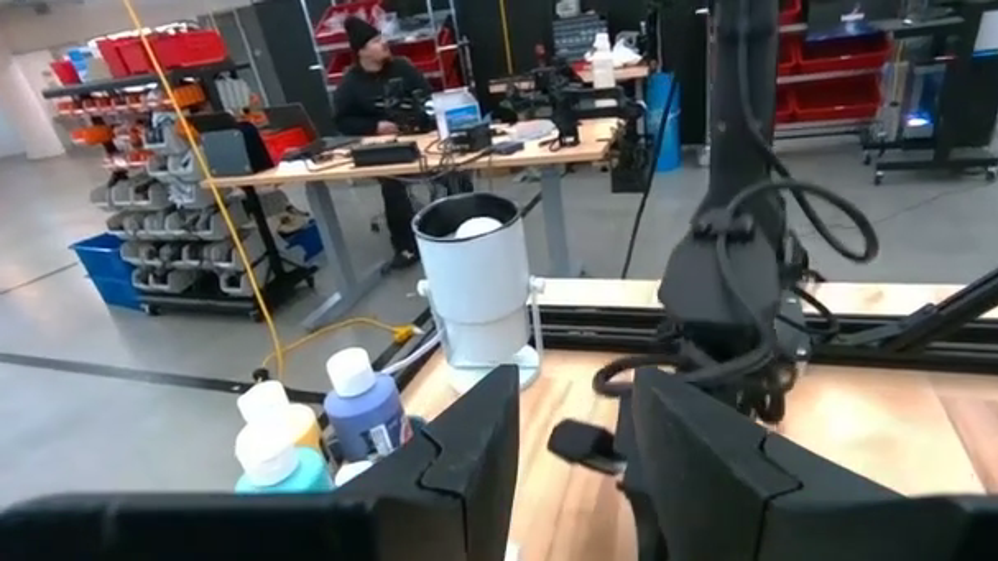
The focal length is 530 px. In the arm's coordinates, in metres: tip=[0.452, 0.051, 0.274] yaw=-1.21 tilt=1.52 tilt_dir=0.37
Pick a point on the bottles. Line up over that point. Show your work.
Bottles: at (337, 410)
Going straight down, the gripper lands: below the image
Error right in the image ~ -0.157 m
Error up in the image ~ 0.205 m
Image right, in the arm's axes = (cos(yaw), sin(yaw)) = (cos(-1.21), sin(-1.21)) = (0.353, -0.936)
Image up, in the arm's axes = (-sin(yaw), cos(yaw)) = (0.936, 0.353)
Move = error right * image right + error up * image up = -0.157 * (0.353, -0.936) + 0.205 * (0.936, 0.353) = (0.136, 0.219) m
New position = tip + move = (0.452, 0.051) + (0.136, 0.219) = (0.588, 0.270) m
Length of the move = sqrt(0.136**2 + 0.219**2) = 0.258 m
Lined up to begin with (within 0.02 m)? 0.258 >= 0.02, so no
